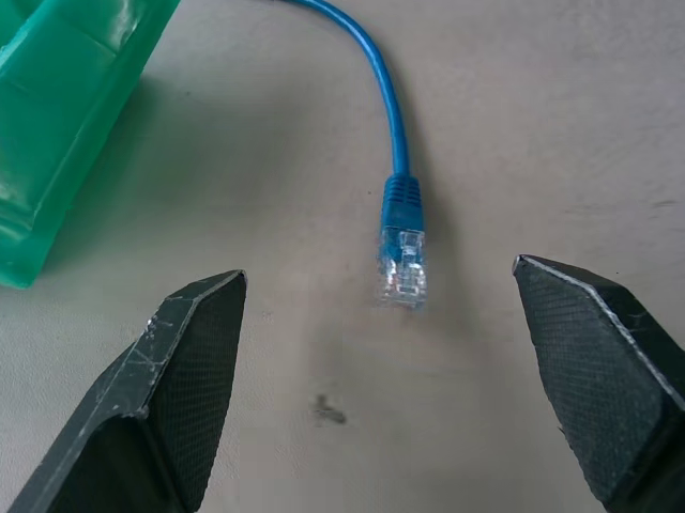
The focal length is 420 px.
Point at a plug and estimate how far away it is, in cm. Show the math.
Position in the image: (400, 250)
Edge pixels: (380, 242), (423, 240)
Apparent size = √((423 − 380)² + (242 − 240)²) = 43 px
Physical size ≈ 1.2 cm
Depth = focal length × physical size / apparent size = 420 × 1.2 / 43 = 11.7 cm
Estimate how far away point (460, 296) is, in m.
0.117
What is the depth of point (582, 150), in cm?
14.1
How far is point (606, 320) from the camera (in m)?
0.067
